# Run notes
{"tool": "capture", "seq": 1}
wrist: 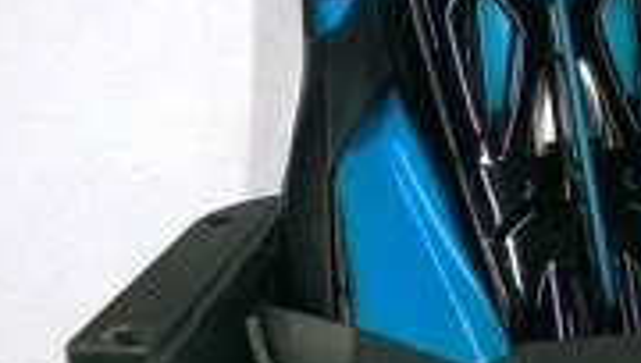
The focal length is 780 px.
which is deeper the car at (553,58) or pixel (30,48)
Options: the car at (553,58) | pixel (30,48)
pixel (30,48)

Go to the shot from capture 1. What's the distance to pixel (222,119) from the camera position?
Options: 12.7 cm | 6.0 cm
12.7 cm

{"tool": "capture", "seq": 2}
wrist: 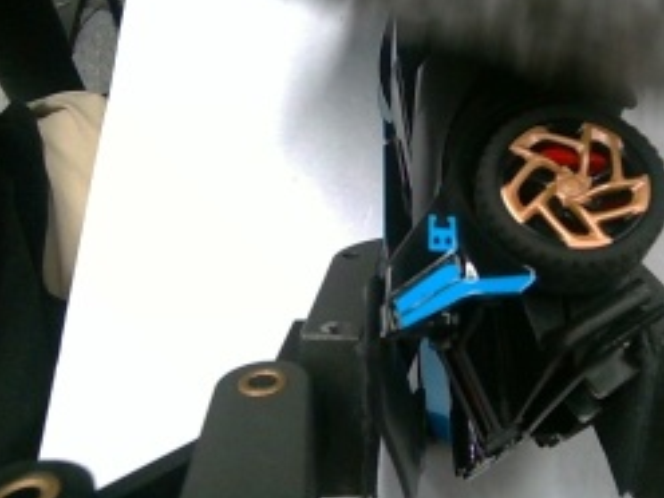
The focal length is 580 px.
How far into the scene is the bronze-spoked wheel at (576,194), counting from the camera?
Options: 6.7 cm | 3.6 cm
6.7 cm

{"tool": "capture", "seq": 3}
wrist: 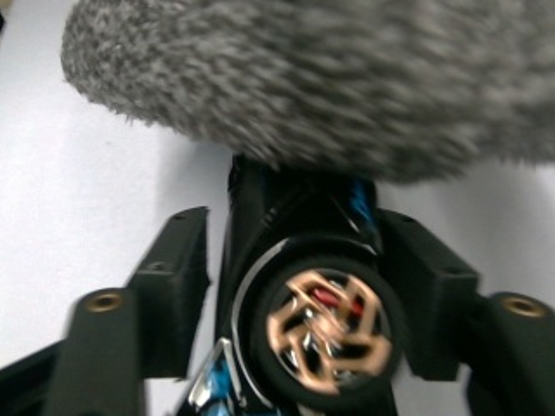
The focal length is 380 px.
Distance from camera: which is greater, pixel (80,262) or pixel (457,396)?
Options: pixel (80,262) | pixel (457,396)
pixel (80,262)

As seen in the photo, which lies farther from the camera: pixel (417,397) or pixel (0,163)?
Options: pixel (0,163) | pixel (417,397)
pixel (0,163)

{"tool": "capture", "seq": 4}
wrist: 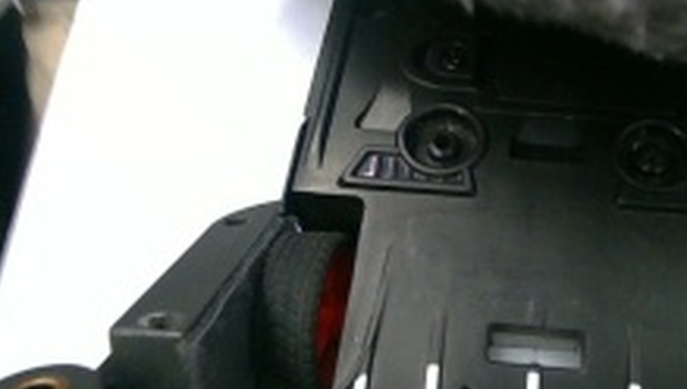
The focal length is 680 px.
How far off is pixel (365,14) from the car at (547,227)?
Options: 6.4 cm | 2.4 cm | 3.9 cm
3.9 cm

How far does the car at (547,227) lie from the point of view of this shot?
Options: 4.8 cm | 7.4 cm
7.4 cm

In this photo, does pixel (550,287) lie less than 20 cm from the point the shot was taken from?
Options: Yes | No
Yes

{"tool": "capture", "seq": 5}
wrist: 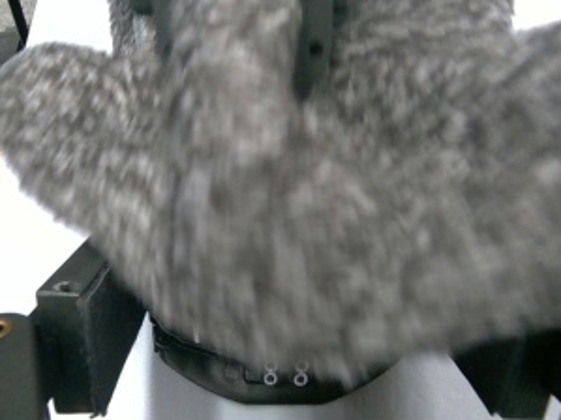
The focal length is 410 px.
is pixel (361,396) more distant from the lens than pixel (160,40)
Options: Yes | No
Yes

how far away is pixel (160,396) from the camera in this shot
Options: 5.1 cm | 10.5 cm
10.5 cm

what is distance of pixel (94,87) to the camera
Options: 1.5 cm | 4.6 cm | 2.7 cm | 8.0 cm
8.0 cm

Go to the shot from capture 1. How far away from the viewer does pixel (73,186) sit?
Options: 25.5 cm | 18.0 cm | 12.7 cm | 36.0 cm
12.7 cm

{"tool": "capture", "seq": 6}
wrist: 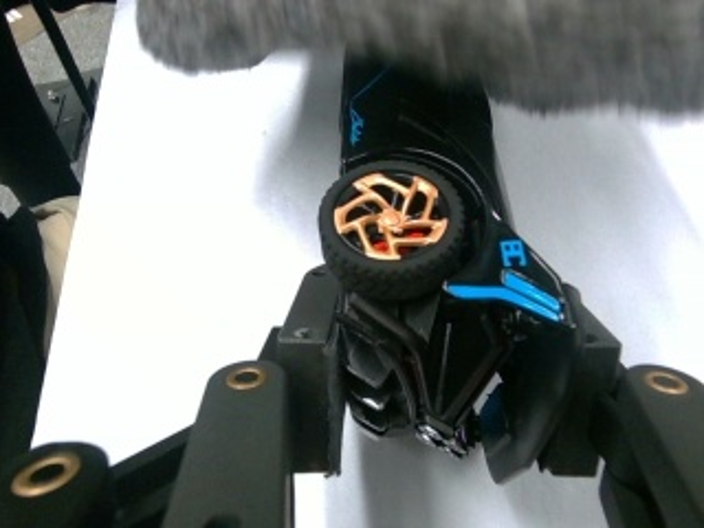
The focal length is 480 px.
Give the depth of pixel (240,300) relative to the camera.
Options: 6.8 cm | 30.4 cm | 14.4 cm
14.4 cm

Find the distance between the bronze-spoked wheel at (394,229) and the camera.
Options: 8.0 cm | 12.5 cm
8.0 cm

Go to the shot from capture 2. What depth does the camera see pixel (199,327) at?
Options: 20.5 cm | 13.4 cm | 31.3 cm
13.4 cm

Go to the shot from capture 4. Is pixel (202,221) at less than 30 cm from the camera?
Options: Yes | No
Yes

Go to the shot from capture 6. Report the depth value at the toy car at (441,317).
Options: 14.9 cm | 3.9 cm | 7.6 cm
7.6 cm

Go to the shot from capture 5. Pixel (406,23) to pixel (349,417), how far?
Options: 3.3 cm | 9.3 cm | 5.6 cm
9.3 cm

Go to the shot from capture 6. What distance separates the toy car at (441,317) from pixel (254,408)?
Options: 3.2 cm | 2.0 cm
3.2 cm

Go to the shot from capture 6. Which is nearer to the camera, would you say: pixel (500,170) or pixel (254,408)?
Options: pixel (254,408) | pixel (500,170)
pixel (254,408)

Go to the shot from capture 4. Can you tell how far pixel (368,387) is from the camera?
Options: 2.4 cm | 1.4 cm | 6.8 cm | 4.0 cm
6.8 cm

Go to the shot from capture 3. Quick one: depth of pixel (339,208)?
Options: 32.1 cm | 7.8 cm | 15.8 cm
7.8 cm

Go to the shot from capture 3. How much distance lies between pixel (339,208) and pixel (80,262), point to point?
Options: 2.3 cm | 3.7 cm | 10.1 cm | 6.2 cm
10.1 cm

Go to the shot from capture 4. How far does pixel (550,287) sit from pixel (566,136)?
1.9 cm

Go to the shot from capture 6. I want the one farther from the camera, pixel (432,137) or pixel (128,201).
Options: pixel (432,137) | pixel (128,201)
pixel (128,201)

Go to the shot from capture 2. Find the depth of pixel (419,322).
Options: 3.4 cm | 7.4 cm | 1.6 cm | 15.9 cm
7.4 cm

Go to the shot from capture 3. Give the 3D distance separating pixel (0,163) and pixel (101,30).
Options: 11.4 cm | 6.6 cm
11.4 cm

